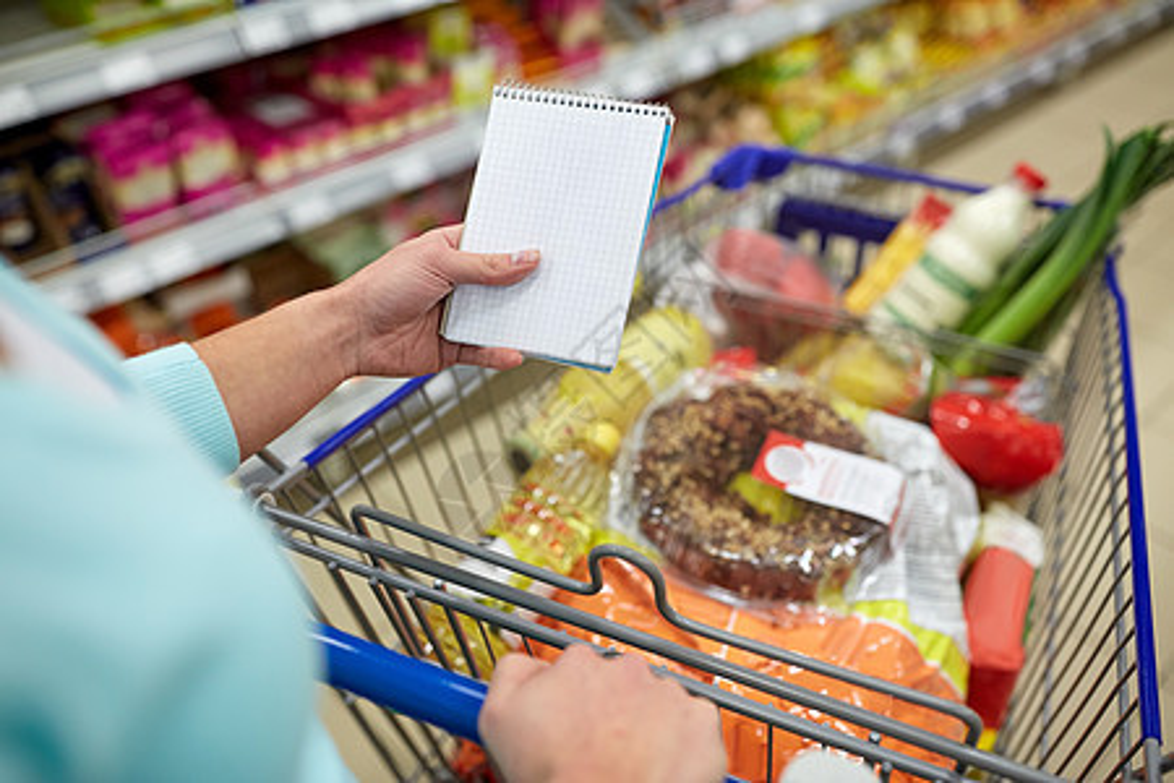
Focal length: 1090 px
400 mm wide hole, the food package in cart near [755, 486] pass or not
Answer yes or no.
yes
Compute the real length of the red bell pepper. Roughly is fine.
About 112 mm, I think.
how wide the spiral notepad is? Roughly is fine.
I'd put it at 109 mm.
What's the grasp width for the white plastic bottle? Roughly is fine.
69 mm wide.
